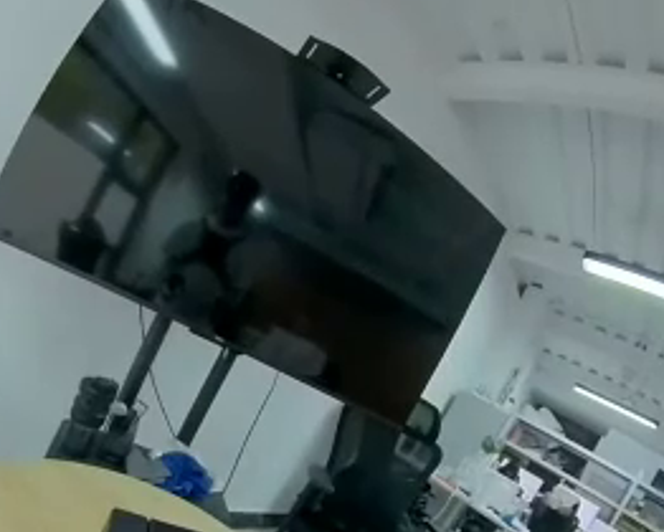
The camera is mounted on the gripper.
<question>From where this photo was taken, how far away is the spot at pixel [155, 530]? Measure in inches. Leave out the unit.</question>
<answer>11.9</answer>
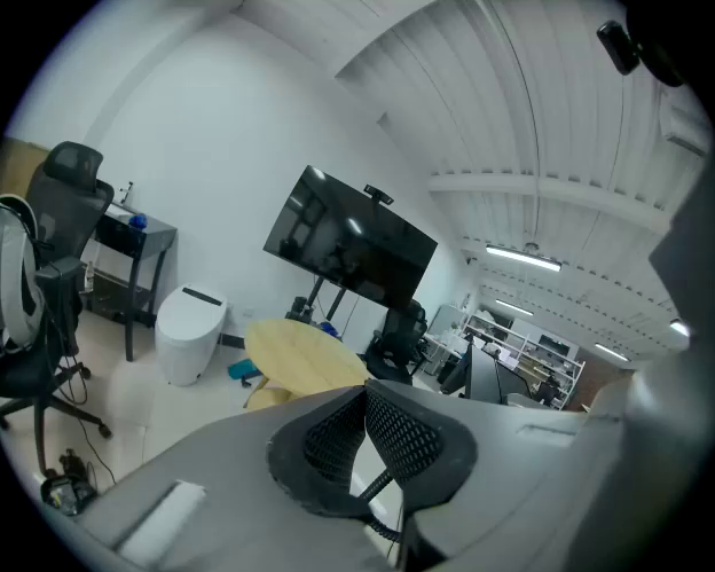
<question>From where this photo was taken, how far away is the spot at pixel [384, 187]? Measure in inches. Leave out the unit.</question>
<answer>66.3</answer>
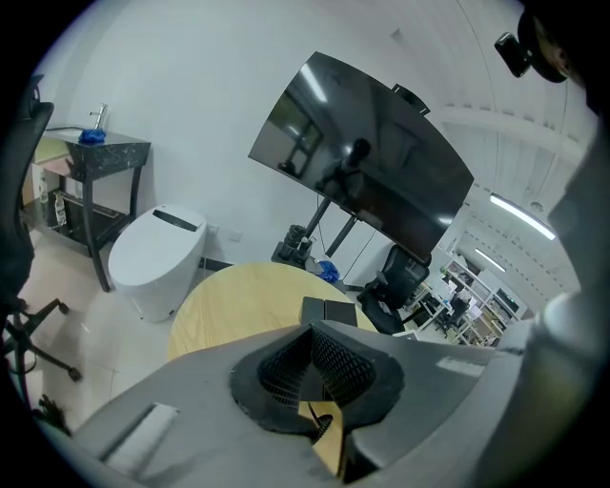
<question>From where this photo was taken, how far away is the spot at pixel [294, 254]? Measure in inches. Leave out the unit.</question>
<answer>28.5</answer>
